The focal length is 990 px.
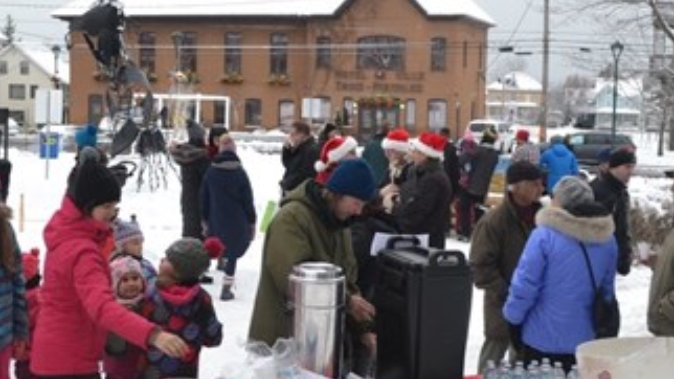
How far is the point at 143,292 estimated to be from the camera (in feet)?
16.9

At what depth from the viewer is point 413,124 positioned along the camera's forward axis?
175ft

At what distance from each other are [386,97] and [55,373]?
4968cm

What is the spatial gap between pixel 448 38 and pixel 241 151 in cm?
2285

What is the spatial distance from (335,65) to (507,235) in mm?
48009

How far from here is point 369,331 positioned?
4.82 m

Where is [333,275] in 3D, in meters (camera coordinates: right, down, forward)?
(-0.02, 0.36, 4.18)

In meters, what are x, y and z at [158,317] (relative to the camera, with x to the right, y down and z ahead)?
(-0.93, 0.66, 5.09)

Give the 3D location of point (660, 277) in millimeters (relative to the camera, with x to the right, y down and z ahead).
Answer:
(1857, 504, 5898)

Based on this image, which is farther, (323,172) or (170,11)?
(170,11)

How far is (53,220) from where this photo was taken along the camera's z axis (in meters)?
4.45

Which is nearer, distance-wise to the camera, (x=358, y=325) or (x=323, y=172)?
(x=358, y=325)

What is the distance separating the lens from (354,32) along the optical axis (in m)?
53.6

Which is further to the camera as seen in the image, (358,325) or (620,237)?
(620,237)

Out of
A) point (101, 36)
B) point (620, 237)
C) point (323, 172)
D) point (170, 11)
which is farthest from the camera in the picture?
point (170, 11)

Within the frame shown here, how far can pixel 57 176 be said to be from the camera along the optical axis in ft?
75.4

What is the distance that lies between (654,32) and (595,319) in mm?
32372

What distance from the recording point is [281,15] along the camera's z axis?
53715 mm

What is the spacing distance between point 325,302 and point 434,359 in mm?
547

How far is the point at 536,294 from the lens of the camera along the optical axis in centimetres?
564

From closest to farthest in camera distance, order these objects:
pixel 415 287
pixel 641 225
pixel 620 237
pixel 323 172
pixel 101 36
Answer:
pixel 415 287 → pixel 323 172 → pixel 620 237 → pixel 641 225 → pixel 101 36

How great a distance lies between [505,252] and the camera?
6620mm

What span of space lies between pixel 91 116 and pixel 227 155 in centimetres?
4701
